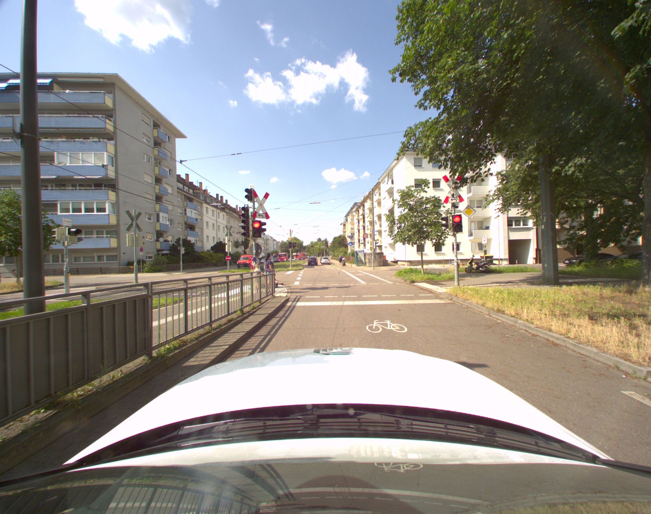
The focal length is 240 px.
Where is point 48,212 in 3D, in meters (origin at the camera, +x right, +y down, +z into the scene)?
(-2.50, -0.38, 2.16)

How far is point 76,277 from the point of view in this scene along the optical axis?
26.4m

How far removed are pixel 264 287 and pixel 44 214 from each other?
5.91m

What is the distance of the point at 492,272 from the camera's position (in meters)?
17.5

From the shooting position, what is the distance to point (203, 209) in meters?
53.1

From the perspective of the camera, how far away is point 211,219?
56.9 meters

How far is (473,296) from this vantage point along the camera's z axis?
7108mm

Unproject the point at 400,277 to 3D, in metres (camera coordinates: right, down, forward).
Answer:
(4.38, 1.38, 15.22)

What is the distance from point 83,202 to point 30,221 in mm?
36431

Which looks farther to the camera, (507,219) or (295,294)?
(507,219)

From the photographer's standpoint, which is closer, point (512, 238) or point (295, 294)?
point (295, 294)

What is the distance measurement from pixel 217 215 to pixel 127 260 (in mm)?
32235

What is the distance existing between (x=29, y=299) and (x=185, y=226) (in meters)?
53.4

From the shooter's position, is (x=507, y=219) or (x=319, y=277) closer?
(x=319, y=277)

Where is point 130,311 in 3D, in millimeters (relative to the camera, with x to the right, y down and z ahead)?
(-2279, 627, 2779)

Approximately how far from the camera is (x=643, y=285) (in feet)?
20.1

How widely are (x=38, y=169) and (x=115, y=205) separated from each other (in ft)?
117

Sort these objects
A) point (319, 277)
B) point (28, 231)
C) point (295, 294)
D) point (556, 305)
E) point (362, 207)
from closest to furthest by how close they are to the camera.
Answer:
point (28, 231) < point (556, 305) < point (295, 294) < point (319, 277) < point (362, 207)

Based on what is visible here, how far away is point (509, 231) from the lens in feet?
95.6

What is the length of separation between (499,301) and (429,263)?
2696 cm

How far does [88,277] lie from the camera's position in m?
26.4

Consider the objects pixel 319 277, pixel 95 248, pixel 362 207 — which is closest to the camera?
pixel 319 277

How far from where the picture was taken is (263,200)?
36.2 feet
